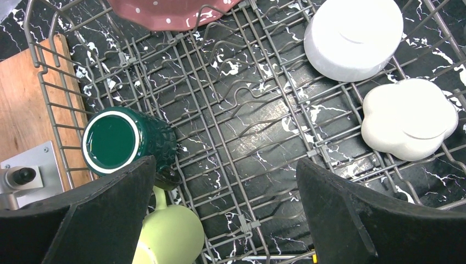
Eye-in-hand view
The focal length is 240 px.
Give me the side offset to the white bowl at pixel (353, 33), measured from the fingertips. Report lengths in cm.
Probably 14 centimeters right.
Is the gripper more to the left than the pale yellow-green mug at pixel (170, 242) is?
No.
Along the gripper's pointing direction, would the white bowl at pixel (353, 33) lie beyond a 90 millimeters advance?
Yes.
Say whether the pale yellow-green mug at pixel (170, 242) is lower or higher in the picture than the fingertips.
In the picture, the pale yellow-green mug at pixel (170, 242) appears lower than the fingertips.
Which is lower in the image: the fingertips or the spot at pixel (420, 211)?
The spot at pixel (420, 211) is lower in the image.
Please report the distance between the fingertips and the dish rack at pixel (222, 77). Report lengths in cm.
22 centimeters away.
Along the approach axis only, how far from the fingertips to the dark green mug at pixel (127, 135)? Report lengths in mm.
It's 82 millimeters.
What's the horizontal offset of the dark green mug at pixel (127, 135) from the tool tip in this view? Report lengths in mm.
Should be 108 millimeters left.
